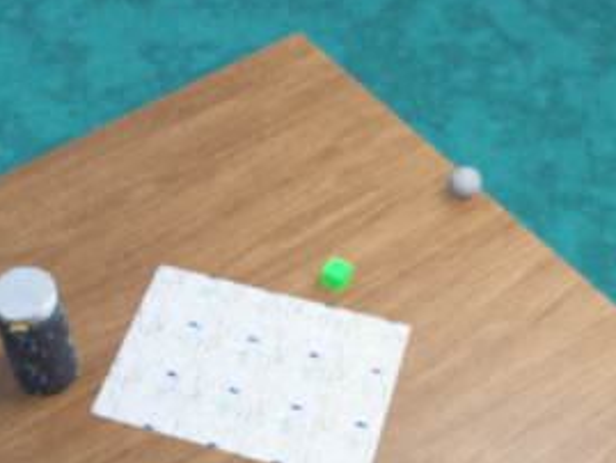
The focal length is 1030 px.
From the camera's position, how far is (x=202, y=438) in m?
1.05

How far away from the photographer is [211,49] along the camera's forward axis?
2676 millimetres

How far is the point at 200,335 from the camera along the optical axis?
1135 mm

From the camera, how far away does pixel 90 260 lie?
47.29 inches

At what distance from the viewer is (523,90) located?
2.60 m

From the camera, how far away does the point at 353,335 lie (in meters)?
1.14

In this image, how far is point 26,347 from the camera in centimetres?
99.6

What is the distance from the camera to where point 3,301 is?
3.205 feet

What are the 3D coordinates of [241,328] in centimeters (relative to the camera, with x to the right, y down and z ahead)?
(-7.6, 10.9, 114.3)

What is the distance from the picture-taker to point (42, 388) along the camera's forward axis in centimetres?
105.4

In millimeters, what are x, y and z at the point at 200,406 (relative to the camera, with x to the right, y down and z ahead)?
(-115, 185, 1074)

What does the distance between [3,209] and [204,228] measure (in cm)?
25.0

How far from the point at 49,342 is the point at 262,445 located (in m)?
0.24

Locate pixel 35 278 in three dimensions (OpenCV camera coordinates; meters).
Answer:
(-0.269, 0.045, 0.997)
